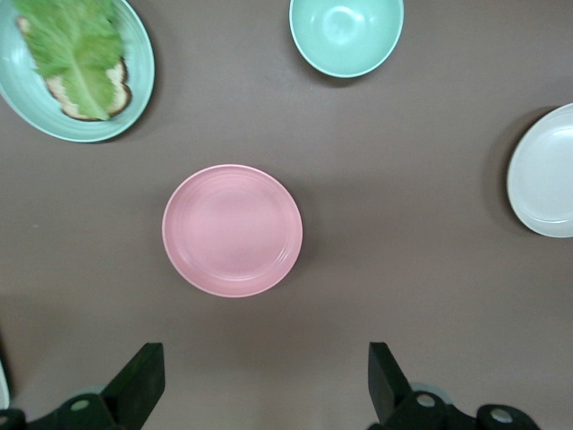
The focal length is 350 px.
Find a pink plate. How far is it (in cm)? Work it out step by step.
Pixel: (234, 224)
Edge pixels: (163, 231), (302, 231)
Apparent span = 302 - 163 = 139 px
Real span ≈ 19.7 cm
Distance from the camera = focal length * real span / apparent span = 350 * 19.7 / 139 = 49.6 cm
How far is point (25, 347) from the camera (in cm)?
55.5
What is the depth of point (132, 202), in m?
0.50
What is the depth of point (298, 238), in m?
0.50
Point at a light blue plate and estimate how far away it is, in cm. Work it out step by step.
Pixel: (345, 38)
Edge pixels: (294, 38), (397, 38)
Apparent span = 397 - 294 = 103 px
Real span ≈ 12.5 cm
Distance from the camera = focal length * real span / apparent span = 350 * 12.5 / 103 = 42.5 cm
